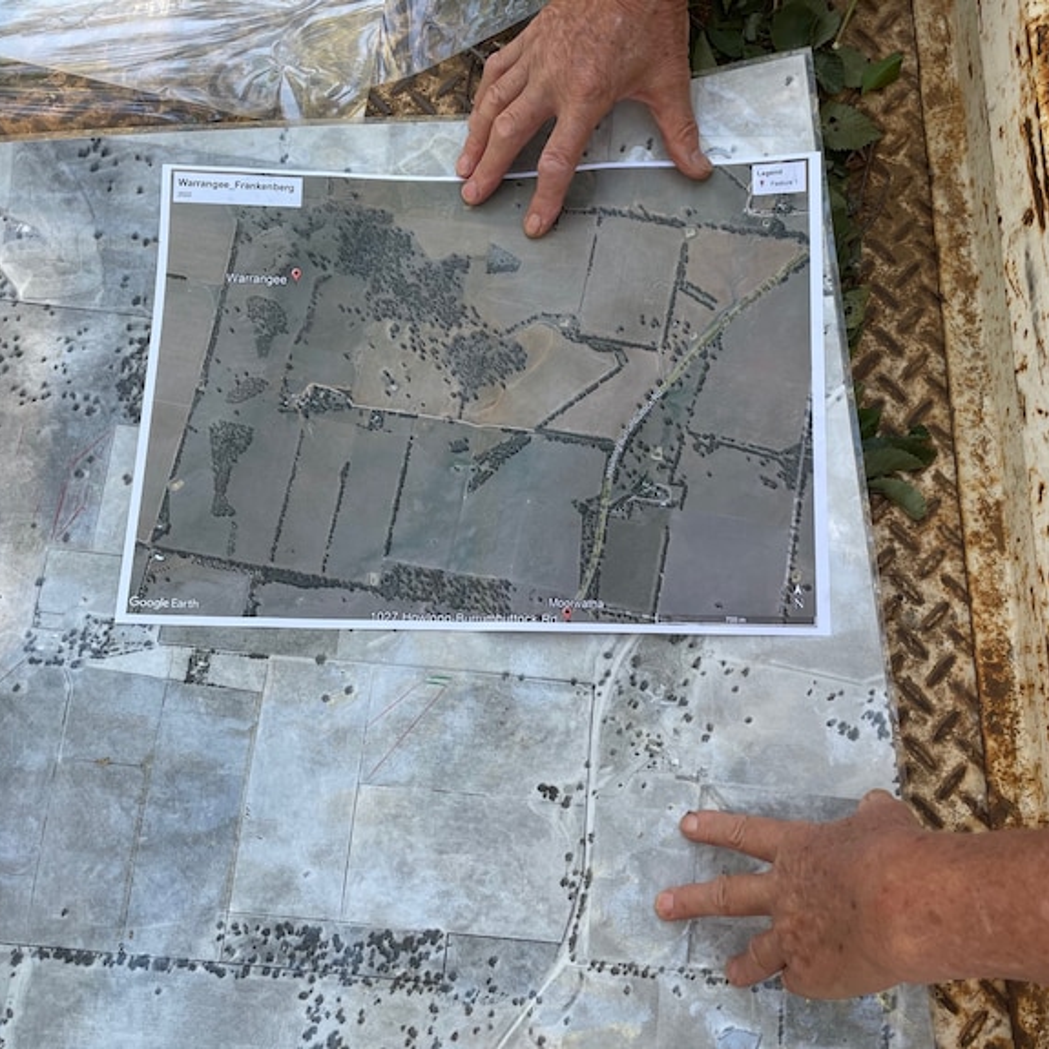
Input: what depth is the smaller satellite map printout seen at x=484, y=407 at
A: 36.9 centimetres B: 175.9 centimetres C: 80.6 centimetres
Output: C
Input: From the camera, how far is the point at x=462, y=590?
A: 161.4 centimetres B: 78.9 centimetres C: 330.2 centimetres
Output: B
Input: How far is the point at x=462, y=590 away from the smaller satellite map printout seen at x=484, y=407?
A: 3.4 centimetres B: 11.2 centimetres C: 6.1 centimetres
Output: B
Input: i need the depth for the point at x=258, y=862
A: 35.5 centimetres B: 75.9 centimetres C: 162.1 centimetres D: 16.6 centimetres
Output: B
